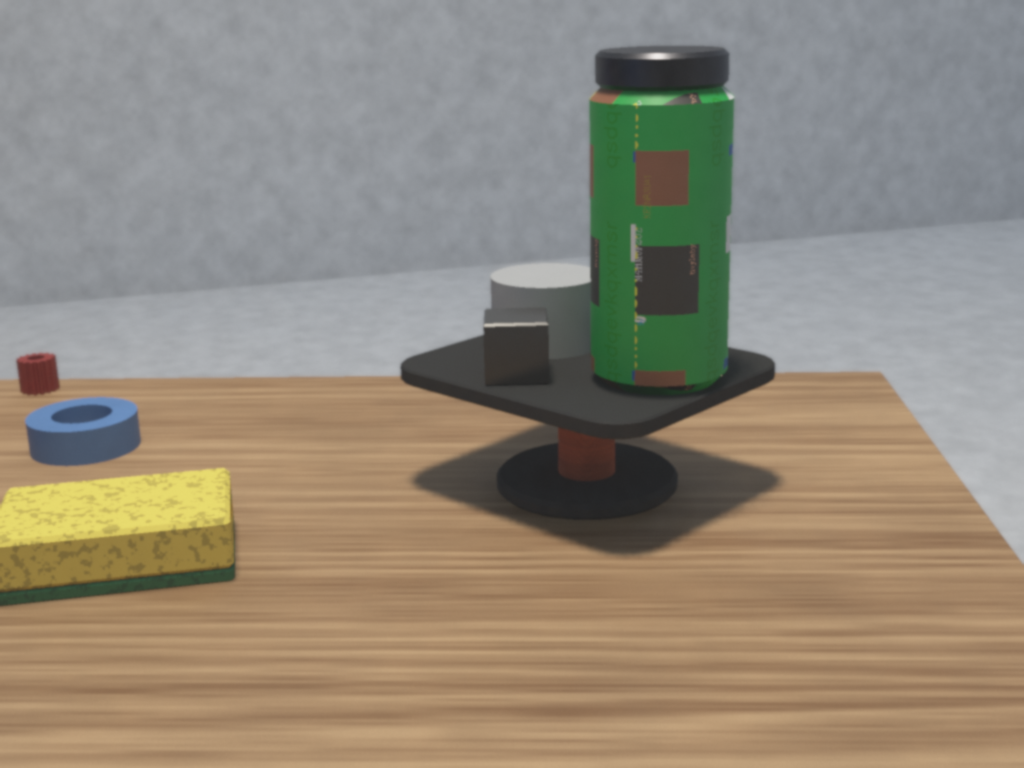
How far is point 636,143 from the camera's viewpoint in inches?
21.46

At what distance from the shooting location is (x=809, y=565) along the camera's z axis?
56.1cm

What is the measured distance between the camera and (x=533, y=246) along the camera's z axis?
4.09 m

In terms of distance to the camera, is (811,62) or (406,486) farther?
(811,62)

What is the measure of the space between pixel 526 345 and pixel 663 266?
7.4 centimetres

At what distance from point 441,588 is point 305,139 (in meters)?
3.40

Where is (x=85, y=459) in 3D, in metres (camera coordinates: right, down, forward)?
(-0.223, 0.040, 0.696)

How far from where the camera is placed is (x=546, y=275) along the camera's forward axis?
2.139 feet

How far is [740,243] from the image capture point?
4.29 m

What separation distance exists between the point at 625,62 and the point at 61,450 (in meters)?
0.36

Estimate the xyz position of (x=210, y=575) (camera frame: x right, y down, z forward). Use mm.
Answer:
(-126, 80, 556)

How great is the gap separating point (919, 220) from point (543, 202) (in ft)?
4.36

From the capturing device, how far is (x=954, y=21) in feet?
14.04

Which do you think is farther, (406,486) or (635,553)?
(406,486)

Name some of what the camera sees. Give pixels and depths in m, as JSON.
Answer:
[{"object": "block", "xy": [516, 346], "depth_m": 0.593}, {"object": "gear", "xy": [38, 373], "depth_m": 0.810}]

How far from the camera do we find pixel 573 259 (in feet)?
13.51

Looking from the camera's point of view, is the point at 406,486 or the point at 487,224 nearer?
the point at 406,486

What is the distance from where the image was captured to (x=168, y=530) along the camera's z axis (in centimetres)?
54.7
